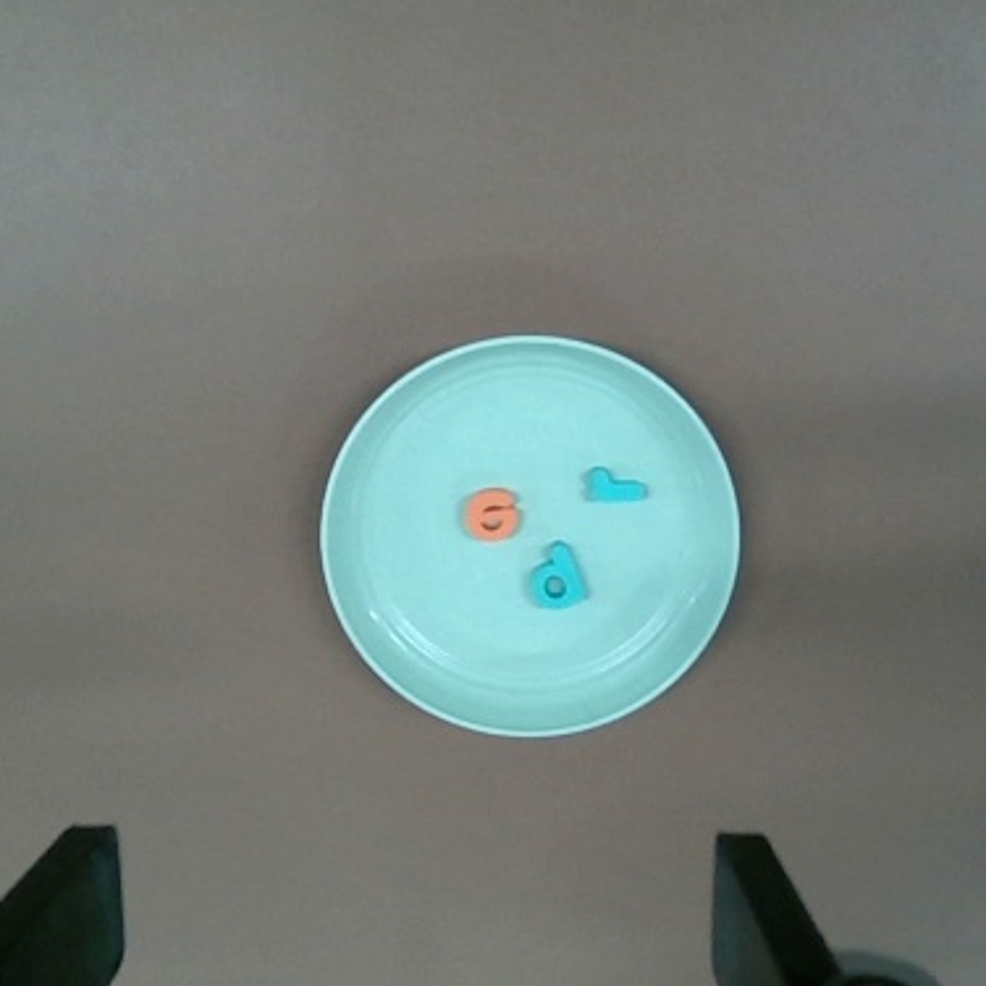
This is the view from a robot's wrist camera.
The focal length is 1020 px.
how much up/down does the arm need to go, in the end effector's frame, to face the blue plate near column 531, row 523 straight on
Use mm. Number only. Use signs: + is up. 3
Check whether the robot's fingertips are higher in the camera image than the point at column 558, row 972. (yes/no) Yes
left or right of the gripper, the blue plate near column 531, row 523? right
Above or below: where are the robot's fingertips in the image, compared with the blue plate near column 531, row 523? Below
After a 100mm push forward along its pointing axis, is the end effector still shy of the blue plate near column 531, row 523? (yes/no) Yes
